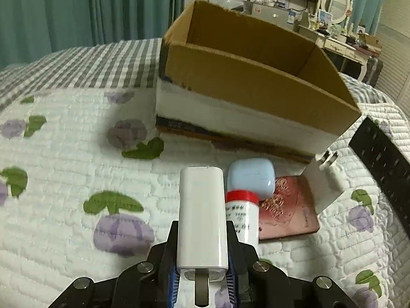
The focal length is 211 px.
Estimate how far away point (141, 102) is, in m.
0.263
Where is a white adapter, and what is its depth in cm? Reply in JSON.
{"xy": [323, 180], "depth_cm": 18.9}
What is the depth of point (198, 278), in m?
0.085
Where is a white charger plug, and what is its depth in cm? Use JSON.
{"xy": [202, 217], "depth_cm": 9.4}
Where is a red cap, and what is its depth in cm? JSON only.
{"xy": [243, 196], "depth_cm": 18.7}
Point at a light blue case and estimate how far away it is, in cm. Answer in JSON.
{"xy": [251, 176], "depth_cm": 20.3}
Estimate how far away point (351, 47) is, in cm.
132.9
